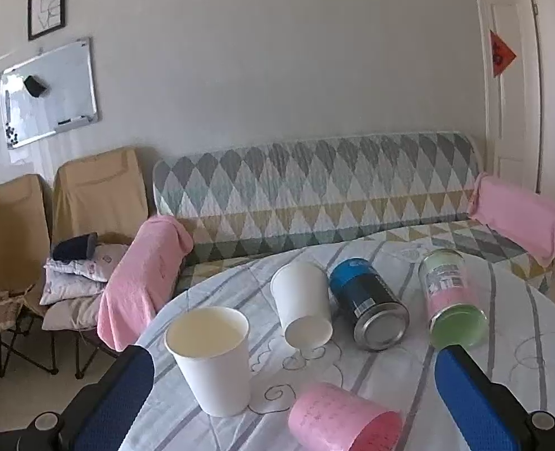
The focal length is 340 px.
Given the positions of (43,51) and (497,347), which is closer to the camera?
(497,347)

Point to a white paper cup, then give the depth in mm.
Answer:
(211, 358), 243 mm

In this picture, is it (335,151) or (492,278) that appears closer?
(492,278)

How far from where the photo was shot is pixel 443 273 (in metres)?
0.355

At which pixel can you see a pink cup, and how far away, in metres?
(345, 431), 0.194 metres

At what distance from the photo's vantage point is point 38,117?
1363mm

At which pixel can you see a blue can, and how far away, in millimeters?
(369, 302), 334 millimeters

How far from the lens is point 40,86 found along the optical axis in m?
1.306

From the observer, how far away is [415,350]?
328 millimetres

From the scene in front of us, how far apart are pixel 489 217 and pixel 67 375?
2.112 metres

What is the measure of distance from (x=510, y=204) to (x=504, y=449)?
1.558m

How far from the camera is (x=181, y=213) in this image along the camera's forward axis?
1391 mm

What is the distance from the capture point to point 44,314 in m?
1.102

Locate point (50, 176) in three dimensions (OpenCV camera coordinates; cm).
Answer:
(-116.1, -26.7, 147.1)

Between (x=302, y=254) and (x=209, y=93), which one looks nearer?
(x=302, y=254)

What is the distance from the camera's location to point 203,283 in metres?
0.520

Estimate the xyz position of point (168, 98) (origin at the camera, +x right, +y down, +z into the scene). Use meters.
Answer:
(-0.498, -0.583, 1.446)

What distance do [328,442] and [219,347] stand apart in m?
0.115

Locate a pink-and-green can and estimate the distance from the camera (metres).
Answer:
[450,298], 0.309 metres

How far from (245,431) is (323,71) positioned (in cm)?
154.8

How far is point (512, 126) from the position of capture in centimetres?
221.2

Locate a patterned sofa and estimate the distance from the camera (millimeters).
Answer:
(328, 193), 1458 millimeters
